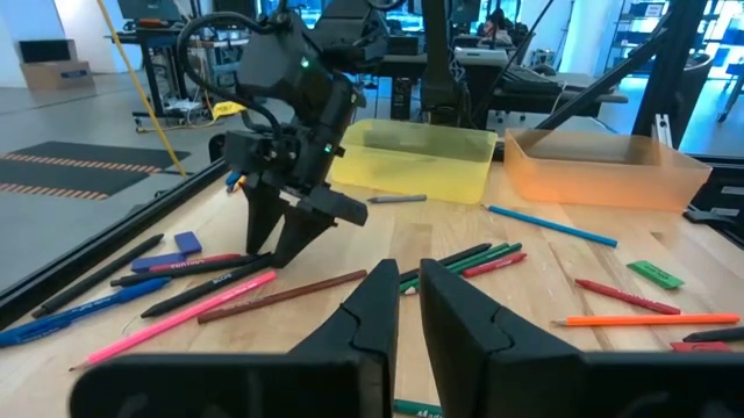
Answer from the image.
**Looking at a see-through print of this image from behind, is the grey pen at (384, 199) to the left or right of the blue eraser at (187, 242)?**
left

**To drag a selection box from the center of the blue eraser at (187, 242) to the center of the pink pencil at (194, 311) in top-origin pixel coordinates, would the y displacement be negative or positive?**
positive

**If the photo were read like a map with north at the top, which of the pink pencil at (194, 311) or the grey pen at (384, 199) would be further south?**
the pink pencil

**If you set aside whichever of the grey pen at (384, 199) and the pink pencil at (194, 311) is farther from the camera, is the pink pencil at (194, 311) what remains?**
yes

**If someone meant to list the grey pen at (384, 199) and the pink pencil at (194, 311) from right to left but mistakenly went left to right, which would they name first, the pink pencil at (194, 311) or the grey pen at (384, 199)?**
the pink pencil

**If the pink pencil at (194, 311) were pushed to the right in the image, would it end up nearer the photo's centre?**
yes

